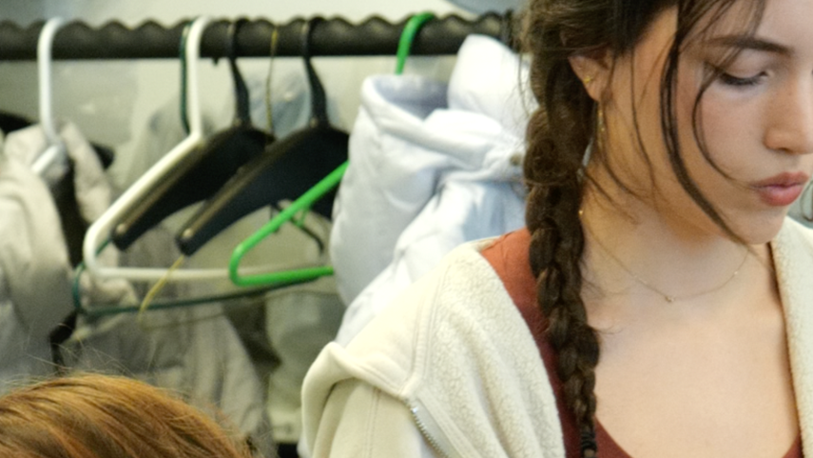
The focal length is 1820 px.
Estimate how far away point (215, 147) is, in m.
2.062
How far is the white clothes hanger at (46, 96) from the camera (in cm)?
211.1
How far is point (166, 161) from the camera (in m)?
2.012
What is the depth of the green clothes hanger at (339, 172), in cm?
198.5
